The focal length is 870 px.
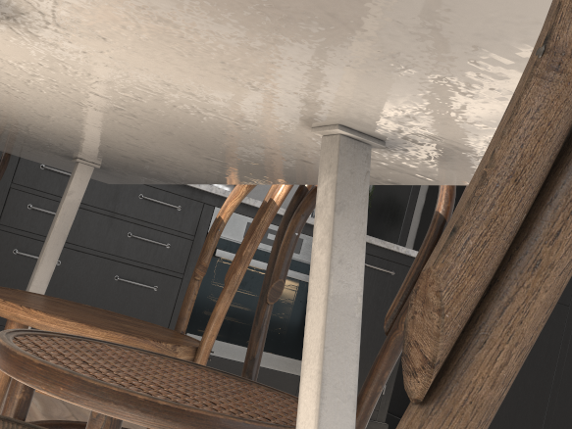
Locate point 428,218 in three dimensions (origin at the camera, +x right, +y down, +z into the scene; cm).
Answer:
(80, 2, 490)

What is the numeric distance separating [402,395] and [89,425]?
3.93 meters

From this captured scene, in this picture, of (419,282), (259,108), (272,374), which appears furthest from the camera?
(272,374)

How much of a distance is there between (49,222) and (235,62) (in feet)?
9.77

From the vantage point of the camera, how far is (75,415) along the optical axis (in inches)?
118

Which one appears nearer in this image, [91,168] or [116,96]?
[116,96]

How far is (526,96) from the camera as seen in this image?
0.27 metres

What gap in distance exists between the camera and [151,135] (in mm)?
1243

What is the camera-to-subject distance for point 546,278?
267 mm

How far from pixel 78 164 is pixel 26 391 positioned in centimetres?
90

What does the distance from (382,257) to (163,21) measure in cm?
361

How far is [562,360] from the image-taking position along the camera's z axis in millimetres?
4659

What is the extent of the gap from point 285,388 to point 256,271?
550 mm

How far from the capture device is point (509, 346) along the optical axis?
27 centimetres

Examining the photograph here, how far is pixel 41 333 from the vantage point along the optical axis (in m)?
1.16

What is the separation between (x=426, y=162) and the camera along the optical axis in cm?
88

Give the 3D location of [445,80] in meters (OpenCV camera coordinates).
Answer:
(0.11, -0.09, 0.58)

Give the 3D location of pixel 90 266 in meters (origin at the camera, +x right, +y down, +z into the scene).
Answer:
(-0.80, 0.21, 3.59)

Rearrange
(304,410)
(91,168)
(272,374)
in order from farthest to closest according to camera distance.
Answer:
(272,374) → (91,168) → (304,410)

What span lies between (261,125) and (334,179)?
0.51ft

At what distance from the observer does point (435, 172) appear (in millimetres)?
931

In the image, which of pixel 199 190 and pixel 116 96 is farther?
pixel 199 190

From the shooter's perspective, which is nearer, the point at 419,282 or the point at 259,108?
the point at 419,282
